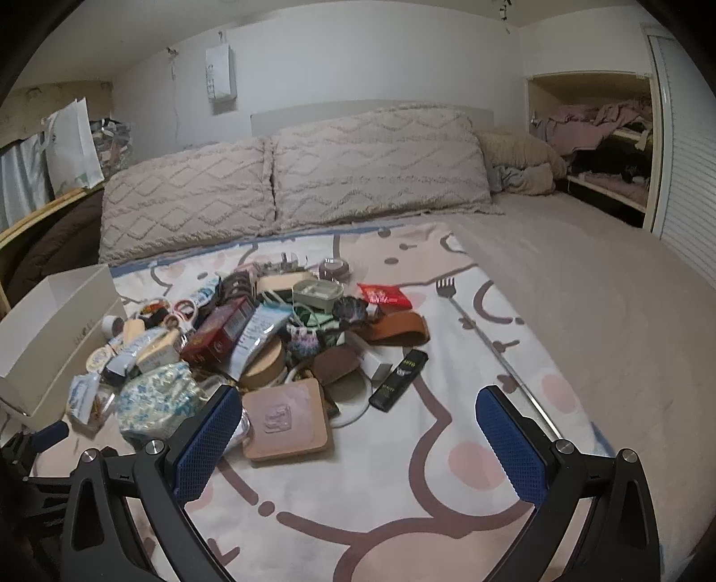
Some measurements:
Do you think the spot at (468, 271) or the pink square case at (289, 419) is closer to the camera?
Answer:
pink square case at (289, 419)
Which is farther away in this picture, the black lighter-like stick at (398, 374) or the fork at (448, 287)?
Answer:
fork
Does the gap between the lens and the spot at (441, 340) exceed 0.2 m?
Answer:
Yes
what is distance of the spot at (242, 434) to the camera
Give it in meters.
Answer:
0.191
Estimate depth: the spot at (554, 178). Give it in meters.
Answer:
0.869
